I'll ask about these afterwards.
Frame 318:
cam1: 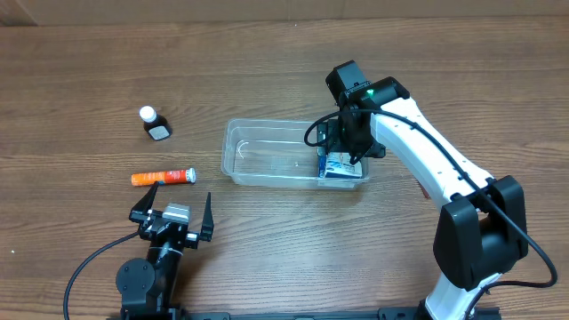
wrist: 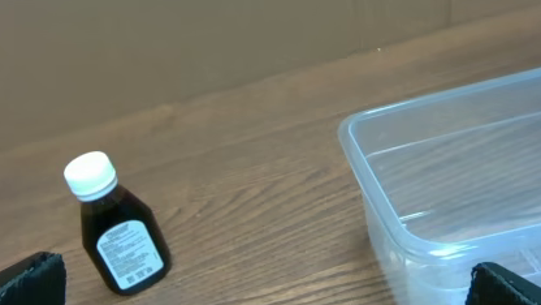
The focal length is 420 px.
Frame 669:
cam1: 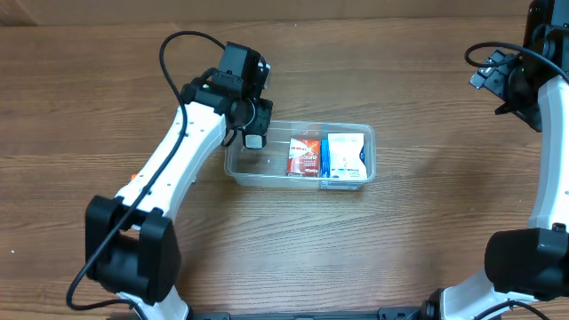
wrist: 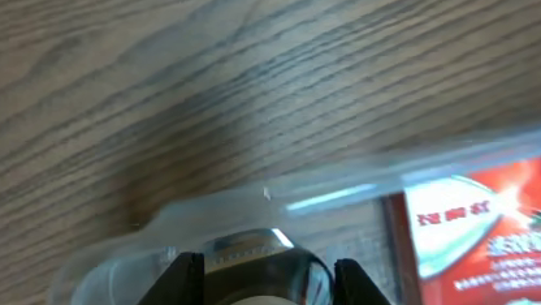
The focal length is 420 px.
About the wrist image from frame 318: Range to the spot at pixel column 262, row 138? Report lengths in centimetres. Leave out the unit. 47.2
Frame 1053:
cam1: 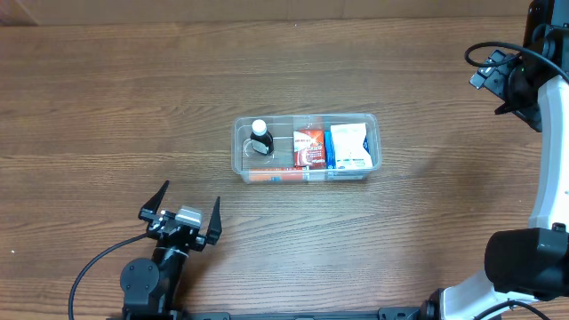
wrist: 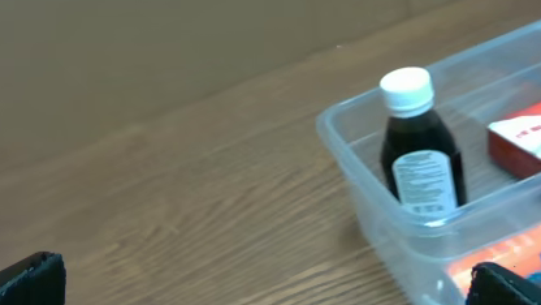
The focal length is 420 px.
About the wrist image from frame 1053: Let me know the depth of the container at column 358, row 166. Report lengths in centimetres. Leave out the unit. 23.7
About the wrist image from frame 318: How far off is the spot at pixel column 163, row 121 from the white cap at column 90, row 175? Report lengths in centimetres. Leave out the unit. 29.5
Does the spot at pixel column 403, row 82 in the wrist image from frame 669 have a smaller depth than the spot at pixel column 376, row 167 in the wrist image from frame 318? yes
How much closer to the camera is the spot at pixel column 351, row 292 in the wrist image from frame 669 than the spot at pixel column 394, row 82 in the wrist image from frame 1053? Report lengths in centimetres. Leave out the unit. 18.4
